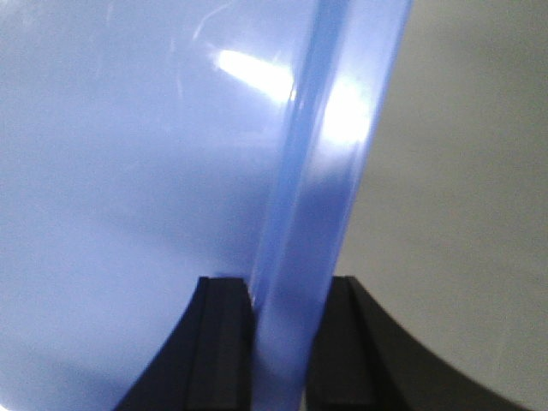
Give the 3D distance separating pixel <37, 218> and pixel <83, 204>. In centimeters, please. around 1.8 centimeters
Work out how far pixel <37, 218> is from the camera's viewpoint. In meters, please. around 0.150 meters
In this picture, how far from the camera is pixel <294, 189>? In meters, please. around 0.107 meters
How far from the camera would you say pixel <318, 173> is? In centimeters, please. around 9.6 centimeters
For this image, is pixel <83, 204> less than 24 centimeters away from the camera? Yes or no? yes
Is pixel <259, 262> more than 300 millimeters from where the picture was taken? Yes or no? no
